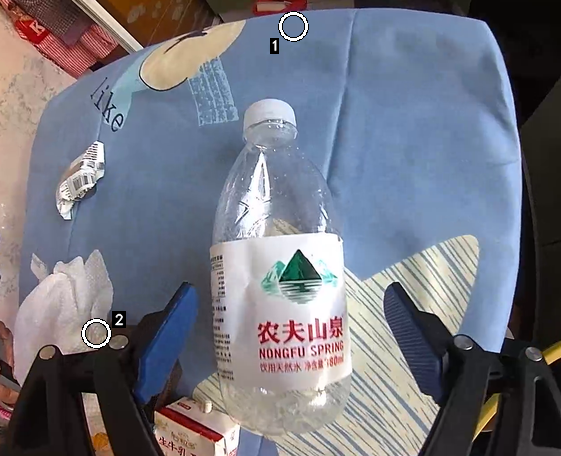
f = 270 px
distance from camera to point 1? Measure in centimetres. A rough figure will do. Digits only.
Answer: 17
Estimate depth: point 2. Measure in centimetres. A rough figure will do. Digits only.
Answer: 20
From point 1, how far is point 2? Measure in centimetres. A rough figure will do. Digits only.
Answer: 31
